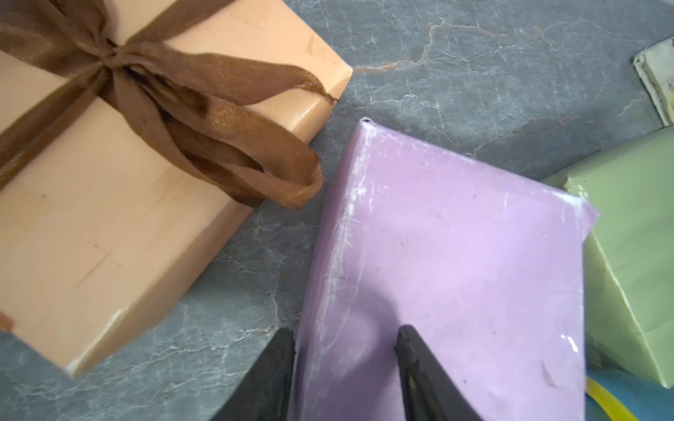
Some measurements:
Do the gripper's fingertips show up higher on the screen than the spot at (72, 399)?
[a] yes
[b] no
a

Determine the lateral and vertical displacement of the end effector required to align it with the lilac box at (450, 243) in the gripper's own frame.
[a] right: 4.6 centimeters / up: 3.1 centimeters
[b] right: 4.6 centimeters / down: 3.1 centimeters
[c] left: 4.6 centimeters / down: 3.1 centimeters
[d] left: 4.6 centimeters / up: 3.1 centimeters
a

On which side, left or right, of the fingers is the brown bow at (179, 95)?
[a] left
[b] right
a

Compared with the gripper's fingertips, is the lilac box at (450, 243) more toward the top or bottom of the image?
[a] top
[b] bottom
a

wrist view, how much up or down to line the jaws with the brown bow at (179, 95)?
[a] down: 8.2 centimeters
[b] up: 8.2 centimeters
b

